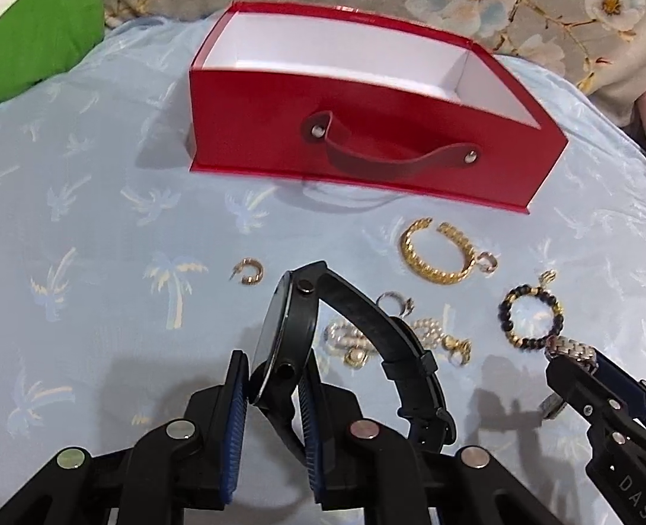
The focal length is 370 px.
The black watch seen at [290, 337] and pixel [338, 27]: distance? Write numbers in words. four hundred thirty-six millimetres
Say which is nearer to the lens: pixel [333, 381] or the black watch seen at [290, 337]. the black watch seen at [290, 337]
What is the depth value of pixel [218, 473]? Write numbers in words. sixty-three millimetres
Estimate the distance from the camera to pixel [233, 83]. Write numbers in words. two hundred twenty-five millimetres
Now determine: pixel [82, 286] or pixel [338, 27], which is farther from the camera? pixel [338, 27]
Distance between pixel [493, 25] and pixel [218, 473] please
Write numbers in words. seven hundred sixty-one millimetres
Depth-wise, how much farther is pixel [493, 25] than pixel [119, 342]? Write numbers in words. three hundred forty-two millimetres
